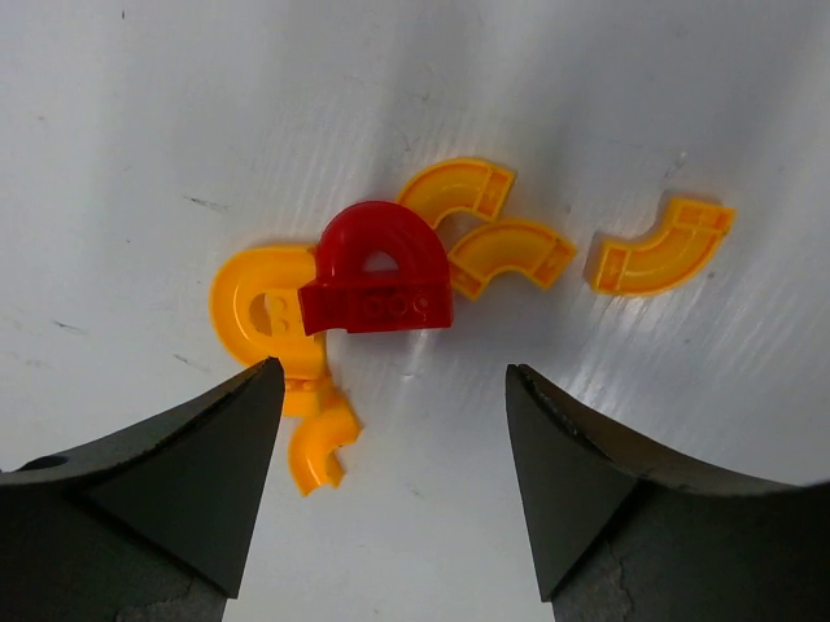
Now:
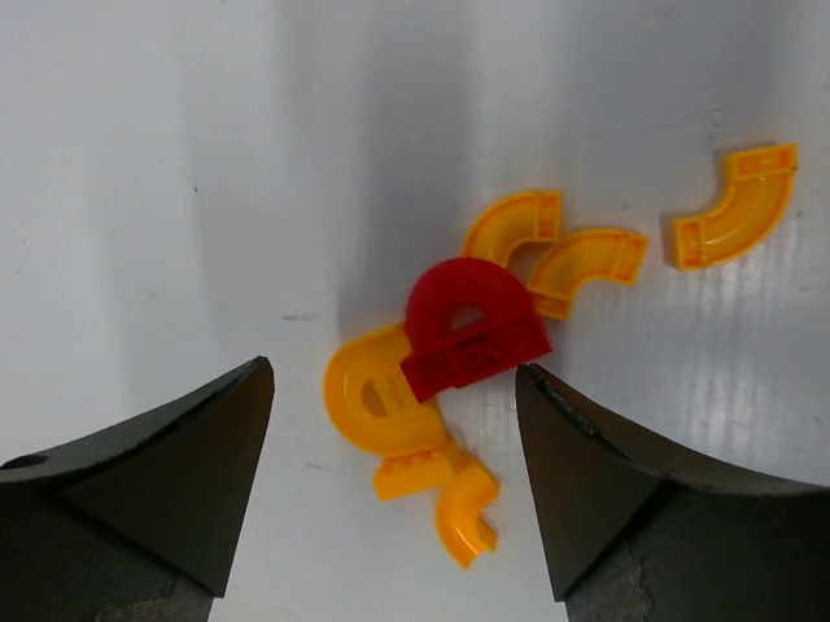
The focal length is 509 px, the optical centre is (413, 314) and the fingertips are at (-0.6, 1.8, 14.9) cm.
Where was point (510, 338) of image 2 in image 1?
[415, 301]
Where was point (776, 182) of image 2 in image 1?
[704, 239]
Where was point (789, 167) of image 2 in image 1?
[720, 231]
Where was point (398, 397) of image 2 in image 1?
[287, 320]
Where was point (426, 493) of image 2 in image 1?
[287, 419]
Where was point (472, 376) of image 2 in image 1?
[367, 325]
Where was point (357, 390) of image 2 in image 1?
[247, 299]
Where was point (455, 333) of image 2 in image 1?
[364, 278]
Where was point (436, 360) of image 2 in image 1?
[336, 298]
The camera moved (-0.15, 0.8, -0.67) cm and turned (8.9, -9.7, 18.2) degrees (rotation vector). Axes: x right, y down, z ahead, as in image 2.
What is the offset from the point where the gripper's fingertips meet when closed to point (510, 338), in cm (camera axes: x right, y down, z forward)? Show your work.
Match in image 1: (415, 301)
Lens distortion: small
Corrected for the turn = (415, 301) rotated by (-8.9, 9.7, -18.2) degrees = (510, 366)
Disparity in y = 366 - 338 = 28 px
Pixels from centre = 366 - 314 = 52 px
Depth = (focal length * move down - pixels from centre * move ahead) / disparity = (509 * 0.8 - 52 * (-0.67)) / 28 = (407.2 - (-34.84)) / 28 = 442.04 / 28 = 15.8 cm
Right of the camera = (x - centre x) * depth / focal length = (510 - 413) * 15.8 / 509 = 3.0 cm
Down from the camera = (y - centre y) * depth / focal length = (338 - 314) * 15.8 / 509 = 0.7 cm
Offset = (right, down, depth) - fingertips = (3.0, 0.7, 15.8) - (-0.6, 1.8, 14.9) = (3.6, -1.1, 0.9) cm
Between the fingers? maybe
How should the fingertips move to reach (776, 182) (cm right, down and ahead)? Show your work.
Match in image 1: (704, 239)
Lens distortion: small
Corrected for the turn = (704, 239) rotated by (-8.9, 9.7, -18.2) degrees = (790, 205)
Disparity in y = 205 - 182 = 23 px
Pixels from centre = 205 - 314 = -109 px
Depth = (focal length * move down - pixels from centre * move ahead) / disparity = (509 * 0.8 - (-109) * (-0.67)) / 23 = (407.2 - 73.03) / 23 = 334.17 / 23 = 14.5 cm
Right of the camera ~ 10.5 cm
Down from the camera ~ -3.8 cm
Offset = (right, down, depth) - fingertips = (10.5, -3.8, 14.5) - (-0.6, 1.8, 14.9) = (11.1, -5.6, -0.4) cm
Between the fingers? no
